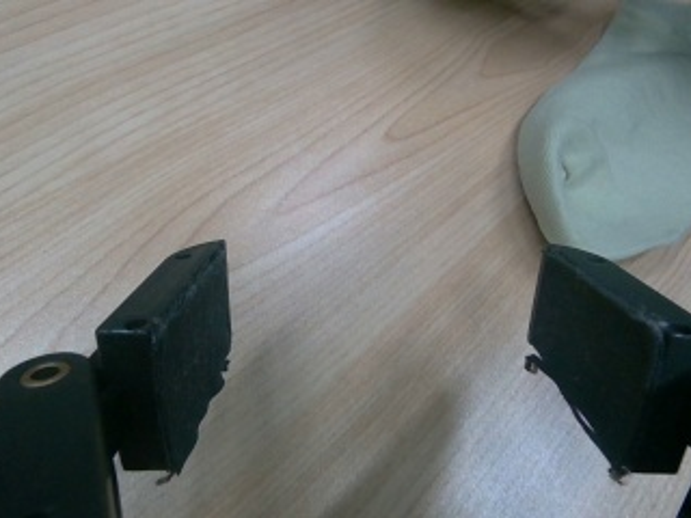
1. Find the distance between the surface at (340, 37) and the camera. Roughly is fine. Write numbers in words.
one hundred eighty-seven millimetres
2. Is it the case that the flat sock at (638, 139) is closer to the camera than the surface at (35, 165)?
no
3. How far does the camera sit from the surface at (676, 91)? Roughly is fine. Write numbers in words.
one hundred ninety-five millimetres
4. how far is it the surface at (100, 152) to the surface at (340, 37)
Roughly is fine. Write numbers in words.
one hundred three millimetres
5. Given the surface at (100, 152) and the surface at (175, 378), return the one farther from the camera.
the surface at (100, 152)
